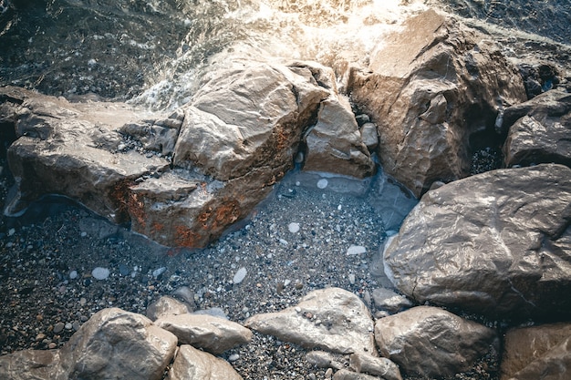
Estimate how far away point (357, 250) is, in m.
3.674
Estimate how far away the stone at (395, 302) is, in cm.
327.9
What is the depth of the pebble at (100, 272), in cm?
344.7
